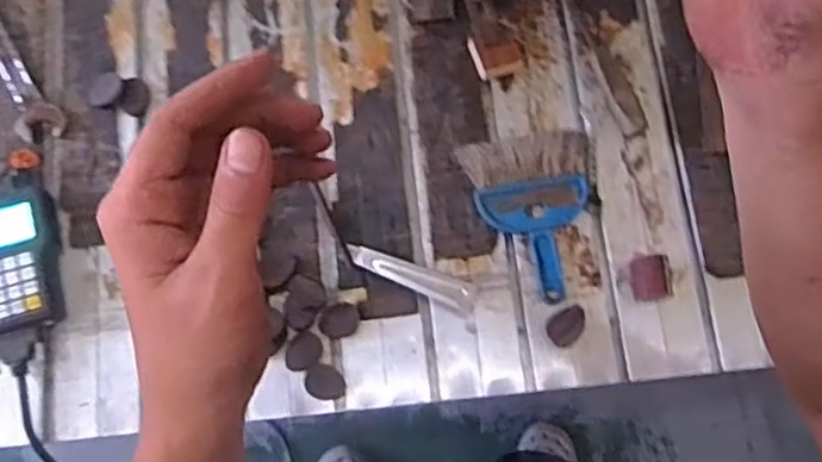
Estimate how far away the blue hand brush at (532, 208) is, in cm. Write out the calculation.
Opposite edges: (547, 130), (548, 304)
Physical size across the line of sight: about 18.9 cm
Size in pixels = sqrt((548 - 547)^2 + (304 - 130)^2) = 174 px
Focal length: about 760 px
Distance from the camera = focal length * physical size / size in pixels = 760 * 18.9 / 174 = 82.6 cm
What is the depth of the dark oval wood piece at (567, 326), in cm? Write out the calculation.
Opposite edges: (566, 307), (566, 347)
Physical size across the line of sight: about 4.3 cm
Size in pixels = 347 - 307 = 40 px
Distance from the camera = focal length * physical size / size in pixels = 760 * 4.3 / 40 = 81.7 cm
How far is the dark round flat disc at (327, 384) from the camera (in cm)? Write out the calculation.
Opposite edges: (304, 381), (345, 381)
Physical size across the line of sight: about 4.4 cm
Size in pixels = 345 - 304 = 41 px
Distance from the camera = focal length * physical size / size in pixels = 760 * 4.4 / 41 = 81.6 cm
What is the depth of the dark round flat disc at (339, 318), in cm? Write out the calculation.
Opposite edges: (319, 321), (359, 321)
Physical size across the line of sight: about 4.3 cm
Size in pixels = 359 - 319 = 40 px
Distance from the camera = focal length * physical size / size in pixels = 760 * 4.3 / 40 = 81.7 cm
